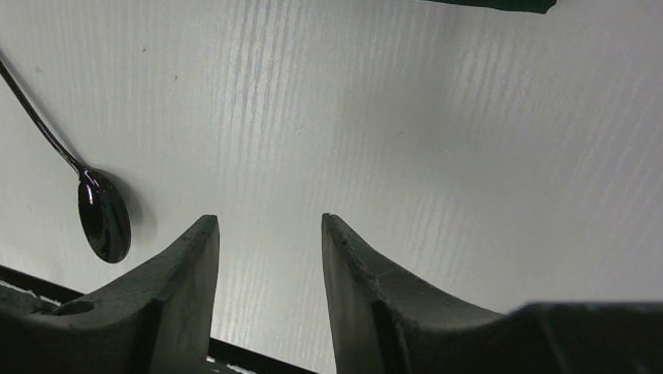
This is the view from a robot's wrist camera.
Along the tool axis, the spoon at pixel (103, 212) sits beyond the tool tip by 6 centimeters.
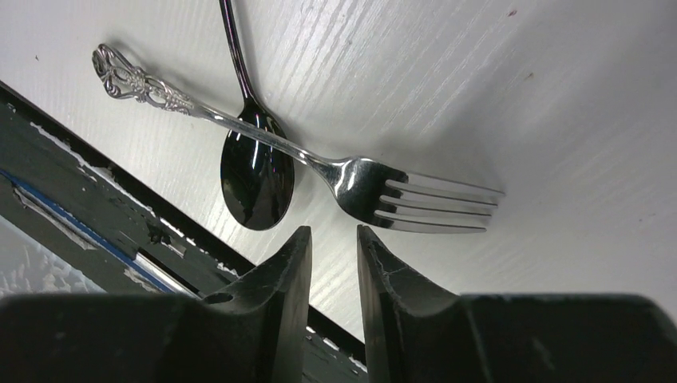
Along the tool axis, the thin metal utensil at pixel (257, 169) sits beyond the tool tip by 2 centimeters.
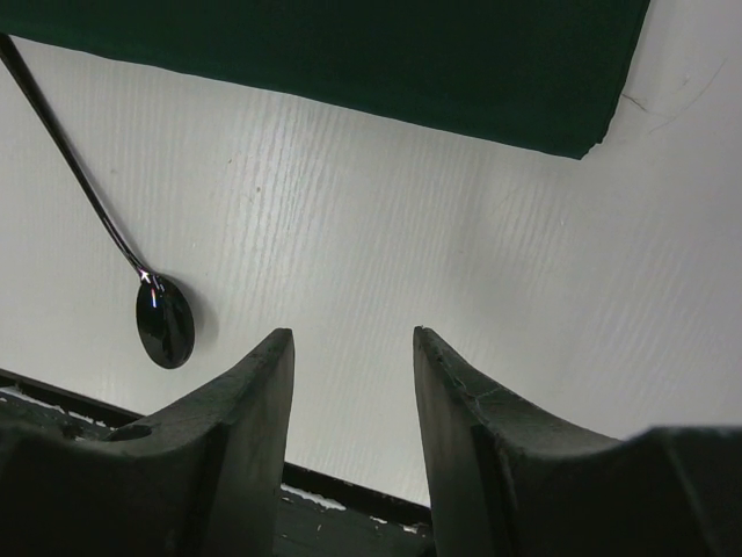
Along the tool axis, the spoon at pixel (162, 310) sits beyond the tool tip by 8 centimeters.
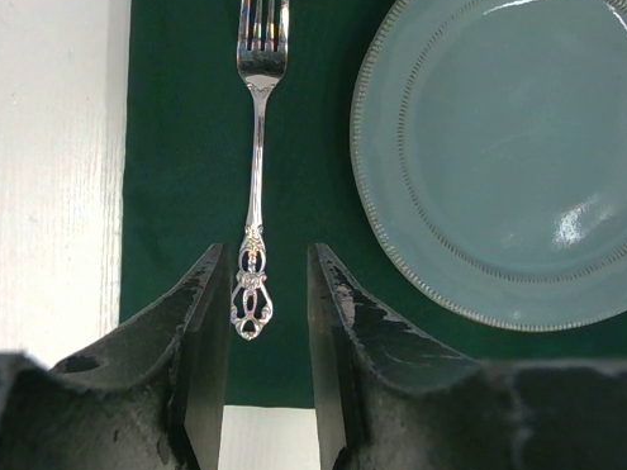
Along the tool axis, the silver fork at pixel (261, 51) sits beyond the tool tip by 16 centimeters.
